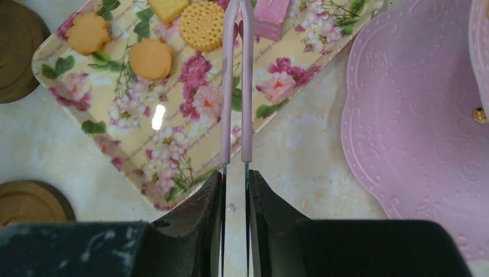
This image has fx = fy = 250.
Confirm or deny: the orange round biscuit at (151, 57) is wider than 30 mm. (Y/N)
Y
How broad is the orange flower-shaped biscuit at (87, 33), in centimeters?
roughly 3.7 cm
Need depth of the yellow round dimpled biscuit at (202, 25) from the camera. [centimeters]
roughly 23.3 cm
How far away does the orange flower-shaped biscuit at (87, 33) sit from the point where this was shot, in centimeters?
roughly 24.0 cm
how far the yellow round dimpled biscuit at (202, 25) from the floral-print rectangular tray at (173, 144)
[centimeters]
roughly 11.6 cm
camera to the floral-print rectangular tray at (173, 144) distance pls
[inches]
roughly 9.5 in
